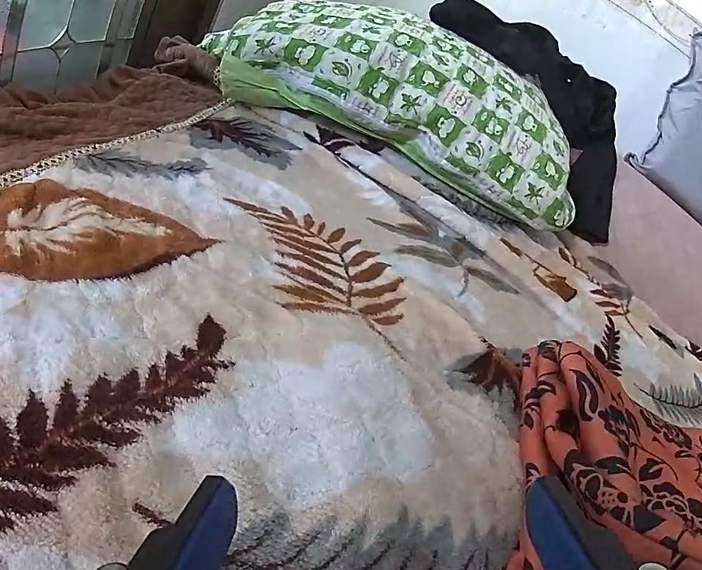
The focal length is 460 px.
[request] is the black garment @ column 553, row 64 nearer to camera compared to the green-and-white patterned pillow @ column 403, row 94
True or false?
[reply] False.
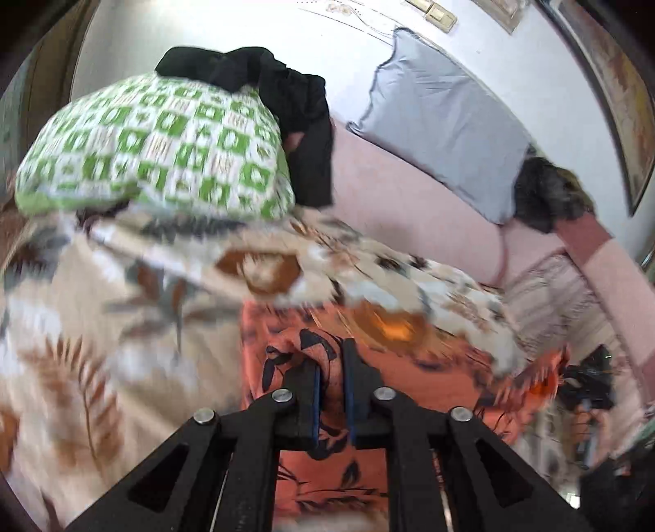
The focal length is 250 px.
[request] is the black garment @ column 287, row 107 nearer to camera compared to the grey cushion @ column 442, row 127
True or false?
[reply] True.
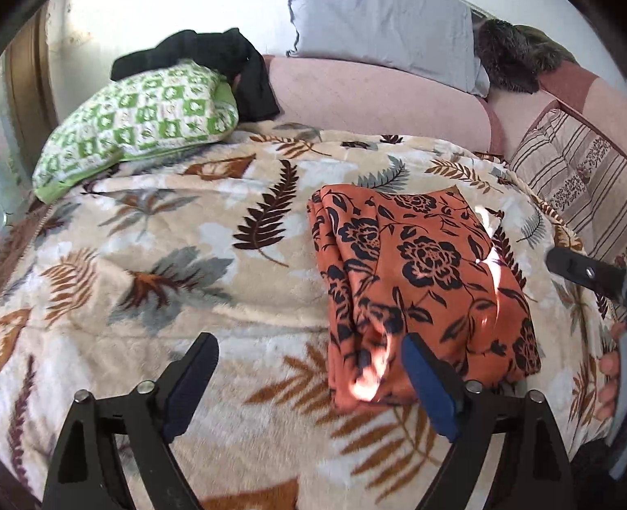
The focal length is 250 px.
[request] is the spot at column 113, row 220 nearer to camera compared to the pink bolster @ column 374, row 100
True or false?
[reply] True.
